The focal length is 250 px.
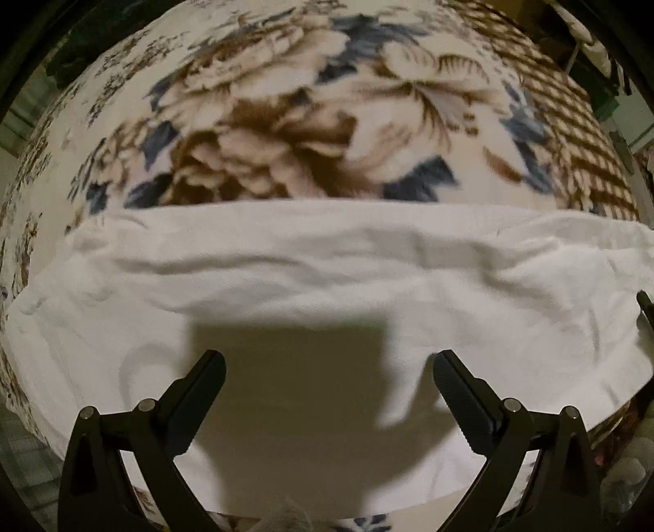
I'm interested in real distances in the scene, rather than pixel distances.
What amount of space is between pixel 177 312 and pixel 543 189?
0.244m

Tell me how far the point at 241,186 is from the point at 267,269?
0.173 feet

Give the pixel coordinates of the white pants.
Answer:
(327, 278)

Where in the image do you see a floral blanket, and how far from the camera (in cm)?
[286, 123], 13.3 cm

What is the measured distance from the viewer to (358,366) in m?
0.120

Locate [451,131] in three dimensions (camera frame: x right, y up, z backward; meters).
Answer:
(0.071, 0.096, -0.126)

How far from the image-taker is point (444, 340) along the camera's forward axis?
11.9cm

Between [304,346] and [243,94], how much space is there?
7.16 inches

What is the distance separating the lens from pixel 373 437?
0.374 ft

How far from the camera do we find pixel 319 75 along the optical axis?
137 millimetres

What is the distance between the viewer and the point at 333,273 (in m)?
0.122

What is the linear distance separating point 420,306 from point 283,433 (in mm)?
97

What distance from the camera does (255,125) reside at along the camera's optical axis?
134mm

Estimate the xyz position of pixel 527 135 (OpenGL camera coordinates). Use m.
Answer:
(0.142, 0.112, -0.125)

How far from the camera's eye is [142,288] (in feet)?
0.406

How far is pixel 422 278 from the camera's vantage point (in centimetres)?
12.1
